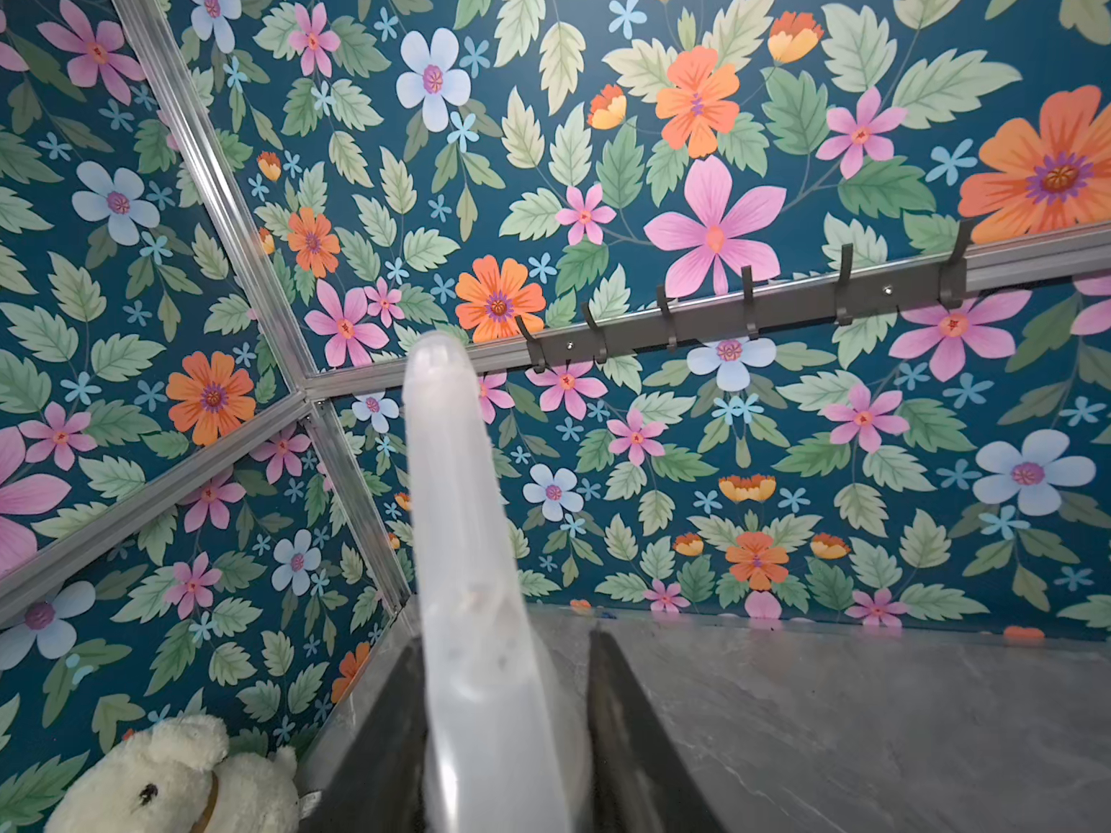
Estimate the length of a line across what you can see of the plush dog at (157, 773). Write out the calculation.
Physical size ≈ 21.1 cm
Edges: (83, 773), (294, 773)
Apparent size = 294 - 83 = 211 px
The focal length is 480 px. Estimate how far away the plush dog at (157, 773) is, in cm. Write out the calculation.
Depth = focal length * physical size / apparent size = 480 * 21.1 / 211 = 48.0 cm
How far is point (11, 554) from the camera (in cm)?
45.1
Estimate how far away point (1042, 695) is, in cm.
45.8
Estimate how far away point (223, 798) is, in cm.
50.0
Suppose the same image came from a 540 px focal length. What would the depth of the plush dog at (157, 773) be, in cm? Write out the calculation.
Depth = focal length * physical size / apparent size = 540 * 21.1 / 211 = 54.0 cm
